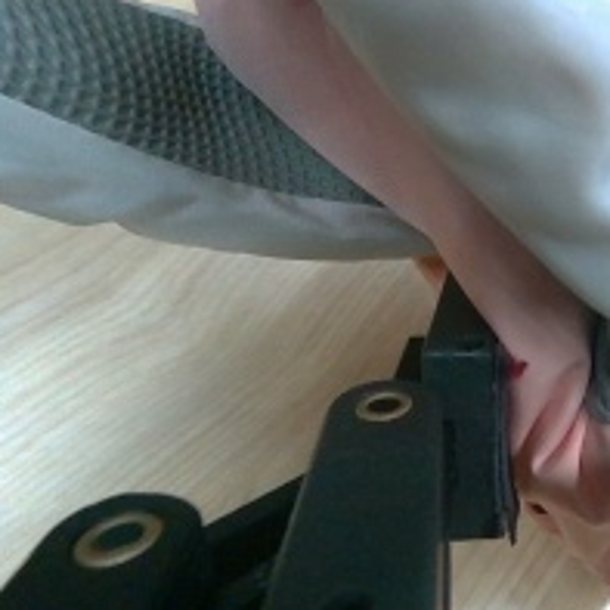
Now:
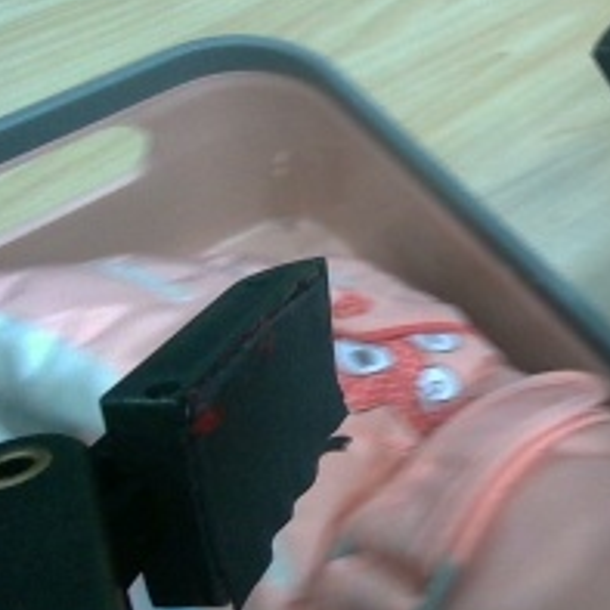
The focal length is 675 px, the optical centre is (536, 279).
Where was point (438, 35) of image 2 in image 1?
out of view
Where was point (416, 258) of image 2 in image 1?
out of view
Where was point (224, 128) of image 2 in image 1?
out of view
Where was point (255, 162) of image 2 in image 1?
out of view
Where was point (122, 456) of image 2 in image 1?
on the gripper
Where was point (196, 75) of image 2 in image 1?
out of view
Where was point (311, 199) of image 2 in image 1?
out of view
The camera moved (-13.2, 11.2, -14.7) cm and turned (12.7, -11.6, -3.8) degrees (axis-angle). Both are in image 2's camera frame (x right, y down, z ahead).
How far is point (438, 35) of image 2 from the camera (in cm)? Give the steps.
Match in image 1: out of view, so can't triangulate
Estimated depth ~ 36.4 cm
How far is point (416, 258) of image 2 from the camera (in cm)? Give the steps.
Match in image 1: out of view, so can't triangulate
Estimated depth ~ 23.6 cm
